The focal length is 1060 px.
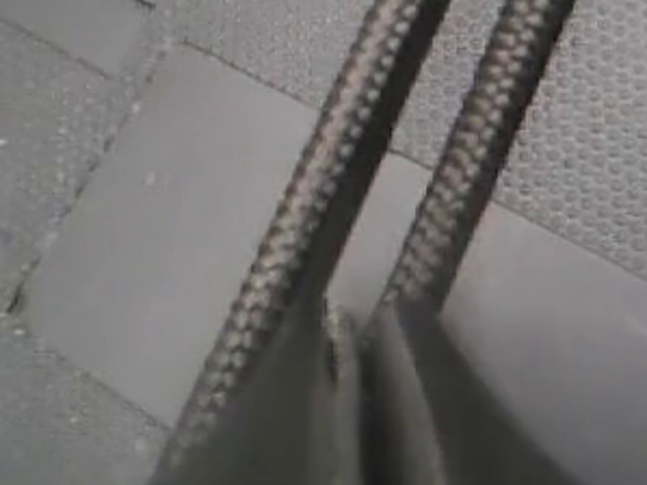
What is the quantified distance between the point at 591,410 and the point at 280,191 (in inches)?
1.93

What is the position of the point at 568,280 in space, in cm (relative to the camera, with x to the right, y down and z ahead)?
(3.0, 0.5, 13.0)

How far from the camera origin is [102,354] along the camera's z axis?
0.483 ft

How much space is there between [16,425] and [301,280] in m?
0.044

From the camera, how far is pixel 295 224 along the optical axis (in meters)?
0.140

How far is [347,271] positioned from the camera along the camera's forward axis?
0.140 metres

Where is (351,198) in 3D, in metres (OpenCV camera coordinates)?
(0.004, -0.006, 0.141)

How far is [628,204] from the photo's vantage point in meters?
0.130

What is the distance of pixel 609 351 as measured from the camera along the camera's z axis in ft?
0.417

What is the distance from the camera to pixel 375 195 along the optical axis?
0.141m

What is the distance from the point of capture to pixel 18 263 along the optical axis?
15.4cm

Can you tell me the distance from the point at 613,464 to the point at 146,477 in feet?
0.192

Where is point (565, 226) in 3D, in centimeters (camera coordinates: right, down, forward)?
(3.0, -0.2, 13.2)

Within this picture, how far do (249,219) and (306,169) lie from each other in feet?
0.035

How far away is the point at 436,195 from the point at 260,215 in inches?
0.97

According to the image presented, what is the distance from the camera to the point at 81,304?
0.491 ft

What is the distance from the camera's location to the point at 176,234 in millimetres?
148
